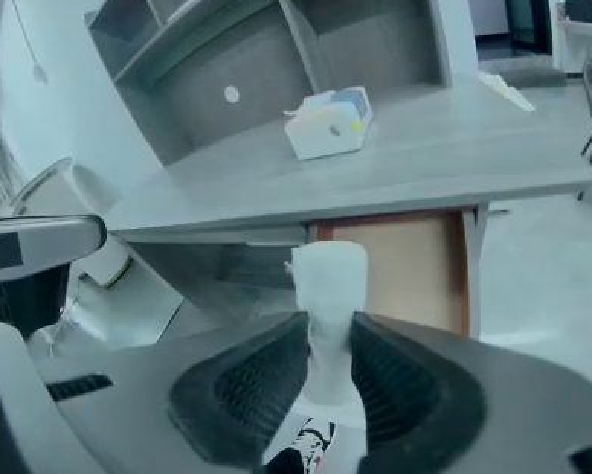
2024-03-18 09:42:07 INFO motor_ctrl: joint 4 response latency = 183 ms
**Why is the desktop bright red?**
It isn't red; it's grey.

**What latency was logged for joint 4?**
The logged latency for joint 4 was 183 ms.

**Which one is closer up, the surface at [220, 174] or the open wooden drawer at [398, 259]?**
The open wooden drawer at [398, 259].

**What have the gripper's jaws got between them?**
A crumpled white tissue-like item.

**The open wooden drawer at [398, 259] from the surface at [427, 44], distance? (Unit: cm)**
Roughly 44.1 centimetres.

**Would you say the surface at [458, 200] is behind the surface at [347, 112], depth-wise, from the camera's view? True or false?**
False.

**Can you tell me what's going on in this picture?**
A gripper with dark jaws holds something white and soft-looking in front of a grey desk with an open drawer, a box on top and shelving compartments behind.

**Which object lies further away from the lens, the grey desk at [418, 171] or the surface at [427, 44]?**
The surface at [427, 44].

